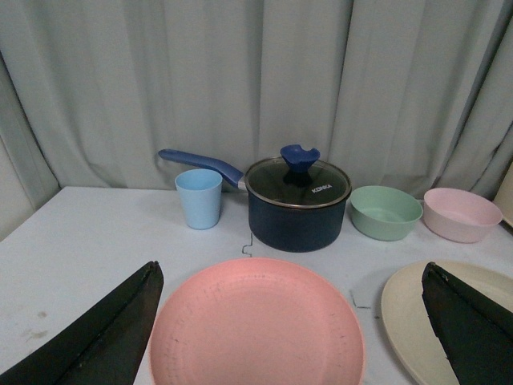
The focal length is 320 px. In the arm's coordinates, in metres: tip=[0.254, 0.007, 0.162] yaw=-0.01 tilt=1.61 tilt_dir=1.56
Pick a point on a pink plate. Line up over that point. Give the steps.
Pink plate: at (252, 321)
Where the gripper would land: below the picture
Offset right in the picture ≈ -0.005 m
Offset up in the picture ≈ 0.195 m
Picture right, in the arm's axes = (cos(yaw), sin(yaw)) = (cos(-0.01), sin(-0.01)) = (1.000, -0.010)
Picture up, in the arm's axes = (-sin(yaw), cos(yaw)) = (0.010, 1.000)
Move = offset right × picture right + offset up × picture up = -0.005 × (1.000, -0.010) + 0.195 × (0.010, 1.000) = (-0.003, 0.195) m
Goal = tip + move = (0.254, 0.007) + (-0.003, 0.195) = (0.251, 0.202) m
Distance to move = √((-0.003)² + 0.195²) = 0.195 m
Already lined up (within 0.02 m)? 0.195 ≥ 0.02, so no
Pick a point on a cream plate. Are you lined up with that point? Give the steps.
Cream plate: at (401, 285)
Where the gripper would land: below the picture
Offset right in the picture ≈ 0.195 m
Offset up in the picture ≈ 0.241 m
Picture right, in the arm's axes = (cos(yaw), sin(yaw)) = (cos(-0.01), sin(-0.01)) = (1.000, -0.010)
Picture up, in the arm's axes = (-sin(yaw), cos(yaw)) = (0.010, 1.000)
Move = offset right × picture right + offset up × picture up = 0.195 × (1.000, -0.010) + 0.241 × (0.010, 1.000) = (0.197, 0.239) m
Goal = tip + move = (0.254, 0.007) + (0.197, 0.239) = (0.451, 0.246) m
Distance to move = √(0.197² + 0.239²) = 0.310 m
Lined up (within 0.02 m)? 0.310 ≥ 0.02, so no
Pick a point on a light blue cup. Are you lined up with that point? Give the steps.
Light blue cup: at (198, 194)
Where the gripper would land: below the picture
Offset right in the picture ≈ -0.093 m
Offset up in the picture ≈ 0.366 m
Picture right, in the arm's axes = (cos(yaw), sin(yaw)) = (cos(-0.01), sin(-0.01)) = (1.000, -0.010)
Picture up, in the arm's axes = (-sin(yaw), cos(yaw)) = (0.010, 1.000)
Move = offset right × picture right + offset up × picture up = -0.093 × (1.000, -0.010) + 0.366 × (0.010, 1.000) = (-0.089, 0.367) m
Goal = tip + move = (0.254, 0.007) + (-0.089, 0.367) = (0.165, 0.374) m
Distance to move = √((-0.089)² + 0.367²) = 0.378 m
Lined up (within 0.02 m)? 0.378 ≥ 0.02, so no
